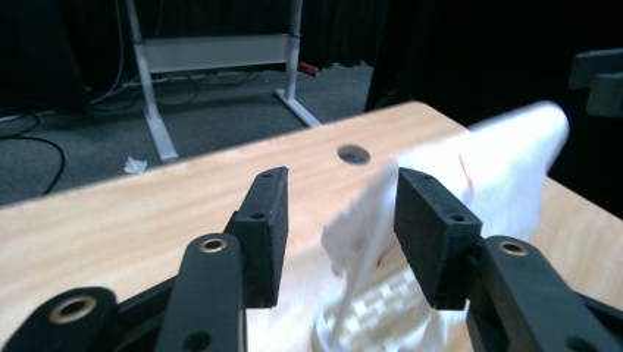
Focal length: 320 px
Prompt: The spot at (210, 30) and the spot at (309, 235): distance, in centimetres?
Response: 173.1 centimeters

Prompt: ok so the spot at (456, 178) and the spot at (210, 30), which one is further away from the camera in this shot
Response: the spot at (210, 30)

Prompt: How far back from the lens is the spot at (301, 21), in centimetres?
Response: 213.1 centimeters

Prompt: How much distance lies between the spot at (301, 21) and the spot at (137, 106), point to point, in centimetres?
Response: 117.9 centimeters

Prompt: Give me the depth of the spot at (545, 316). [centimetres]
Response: 4.8 centimeters

